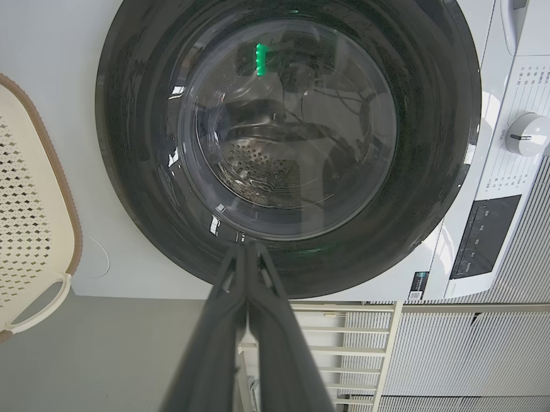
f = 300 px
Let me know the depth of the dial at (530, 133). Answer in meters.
In camera coordinates, the dial at (530, 133) has a depth of 0.327 m.
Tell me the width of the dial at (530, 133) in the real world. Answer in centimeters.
The dial at (530, 133) is roughly 4.8 cm across.
